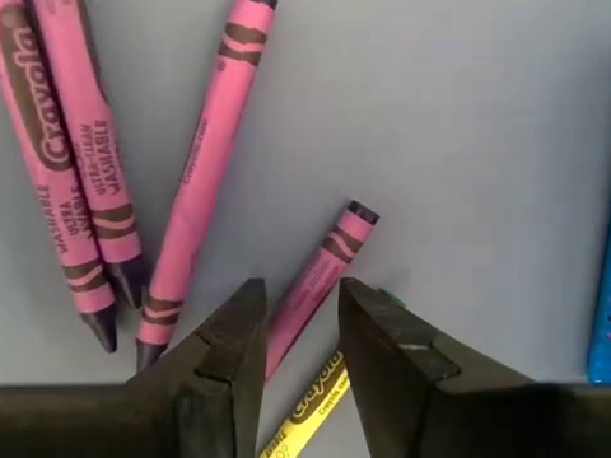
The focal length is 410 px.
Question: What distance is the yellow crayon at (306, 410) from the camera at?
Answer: 12.0 cm.

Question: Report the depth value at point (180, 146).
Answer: 9.0 cm.

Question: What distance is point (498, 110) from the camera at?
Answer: 11.7 cm.

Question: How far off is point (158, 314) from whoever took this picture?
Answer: 9.2 cm.

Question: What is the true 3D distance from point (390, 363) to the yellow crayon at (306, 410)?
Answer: 5.3 cm.

